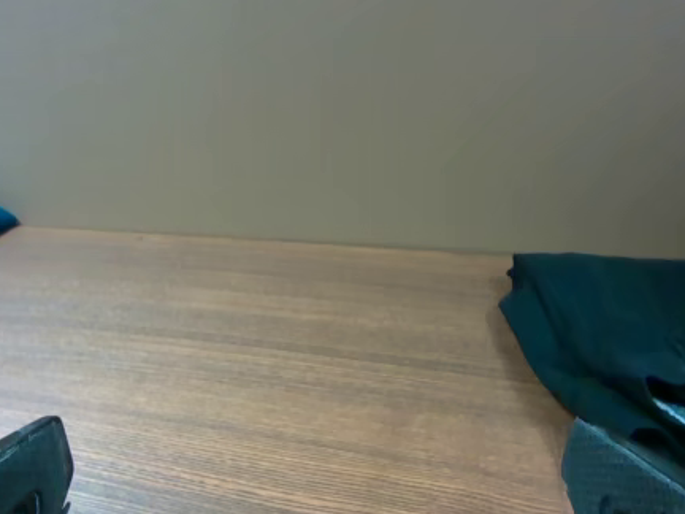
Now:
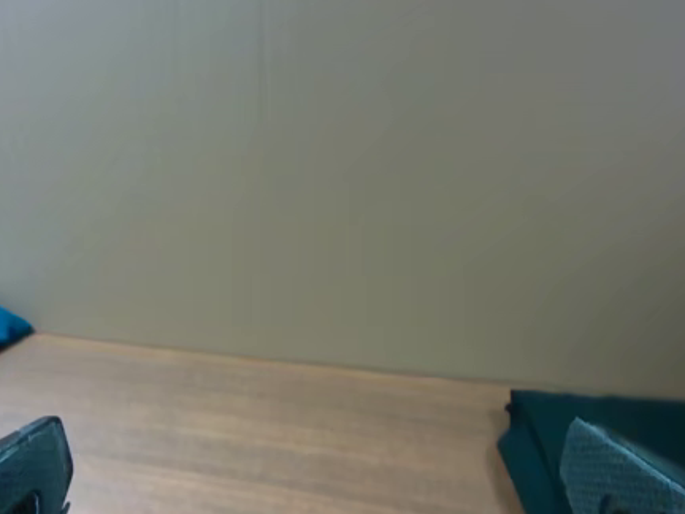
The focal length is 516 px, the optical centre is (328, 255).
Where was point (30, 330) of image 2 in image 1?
[15, 222]
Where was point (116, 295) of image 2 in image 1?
[99, 179]
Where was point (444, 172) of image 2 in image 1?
[446, 17]
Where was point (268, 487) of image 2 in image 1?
[264, 350]
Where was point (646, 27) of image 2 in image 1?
out of view
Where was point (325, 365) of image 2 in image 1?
[321, 243]
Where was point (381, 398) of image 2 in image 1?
[379, 271]
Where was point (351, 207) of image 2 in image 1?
[343, 65]
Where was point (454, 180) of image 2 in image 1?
[456, 27]
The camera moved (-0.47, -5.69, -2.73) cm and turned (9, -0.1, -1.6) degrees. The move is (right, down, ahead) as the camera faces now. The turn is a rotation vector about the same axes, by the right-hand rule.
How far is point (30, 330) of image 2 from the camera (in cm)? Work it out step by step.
Match in image 1: (15, 222)
Lens distortion: small
Corrected for the turn = (15, 222) rotated by (-9, 0.1, 1.6) degrees = (16, 294)
Disparity in y = 294 − 330 = -36 px
Pixels from centre = 294 − 255 = 39 px
Depth = (focal length × move down − pixels from centre × move ahead) / disparity = (516 × (-5.69) − 39 × (-2.73)) / (-36) = (-2936.04 − (-106.47)) / (-36) = -2829.57 / (-36) = 78.6 cm
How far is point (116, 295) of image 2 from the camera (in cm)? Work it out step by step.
Match in image 1: (99, 179)
Lens distortion: small
Corrected for the turn = (99, 179) rotated by (-9, 0.1, 1.6) degrees = (104, 254)
Disparity in y = 254 − 295 = -41 px
Pixels from centre = 254 − 255 = -1 px
Depth = (focal length × move down − pixels from centre × move ahead) / disparity = (516 × (-5.69) − (-1) × (-2.73)) / (-41) = (-2936.04 − 2.73) / (-41) = -2938.77 / (-41) = 71.7 cm
